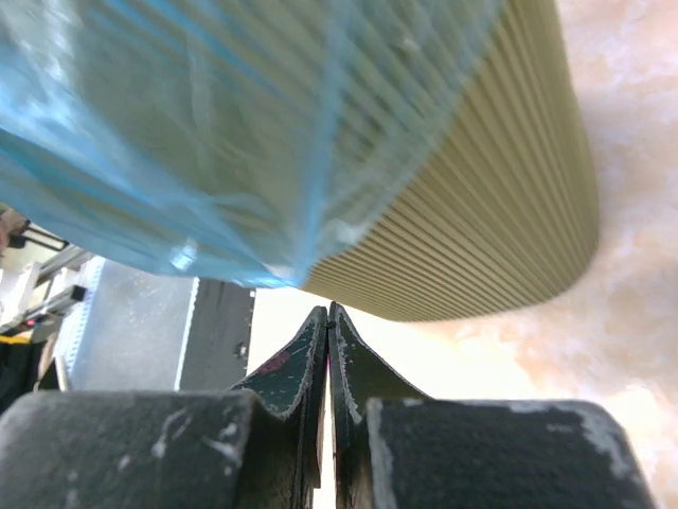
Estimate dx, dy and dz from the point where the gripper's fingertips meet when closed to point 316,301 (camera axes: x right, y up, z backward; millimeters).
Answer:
(-19, -23, -266)

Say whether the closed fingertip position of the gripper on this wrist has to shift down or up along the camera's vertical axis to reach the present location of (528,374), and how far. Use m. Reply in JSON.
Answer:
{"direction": "down", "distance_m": 0.055}

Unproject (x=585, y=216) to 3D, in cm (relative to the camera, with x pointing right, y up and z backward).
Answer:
(13.8, 2.3, -23.1)

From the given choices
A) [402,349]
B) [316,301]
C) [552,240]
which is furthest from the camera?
[316,301]

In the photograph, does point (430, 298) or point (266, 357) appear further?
point (266, 357)

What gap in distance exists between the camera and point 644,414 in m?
0.22

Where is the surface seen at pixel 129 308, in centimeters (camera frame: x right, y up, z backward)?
(-33.9, -8.1, -66.9)

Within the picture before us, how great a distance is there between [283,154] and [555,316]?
232 millimetres

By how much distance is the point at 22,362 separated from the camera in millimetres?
1018

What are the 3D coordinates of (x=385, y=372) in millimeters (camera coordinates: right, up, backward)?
(10, -24, -87)

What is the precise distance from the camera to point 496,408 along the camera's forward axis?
0.108 feet

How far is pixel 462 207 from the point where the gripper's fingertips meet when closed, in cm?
6.5

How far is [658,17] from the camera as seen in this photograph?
29.6 cm

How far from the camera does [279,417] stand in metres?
0.04

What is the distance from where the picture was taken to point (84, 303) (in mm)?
806

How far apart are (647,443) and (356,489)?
23.7 cm

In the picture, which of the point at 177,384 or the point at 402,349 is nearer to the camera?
the point at 402,349

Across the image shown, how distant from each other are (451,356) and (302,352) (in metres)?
0.23

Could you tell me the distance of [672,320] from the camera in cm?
23.0

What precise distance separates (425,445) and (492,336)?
28.2 cm

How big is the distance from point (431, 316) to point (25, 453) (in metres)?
0.29

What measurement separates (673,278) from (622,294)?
0.03 m

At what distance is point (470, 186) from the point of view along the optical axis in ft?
0.49

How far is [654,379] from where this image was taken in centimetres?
22.6

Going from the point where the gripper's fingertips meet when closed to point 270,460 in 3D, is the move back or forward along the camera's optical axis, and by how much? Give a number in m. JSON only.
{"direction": "back", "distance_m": 0.112}

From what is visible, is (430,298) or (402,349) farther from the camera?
(402,349)

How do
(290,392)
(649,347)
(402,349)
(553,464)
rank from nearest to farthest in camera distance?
(553,464)
(290,392)
(649,347)
(402,349)
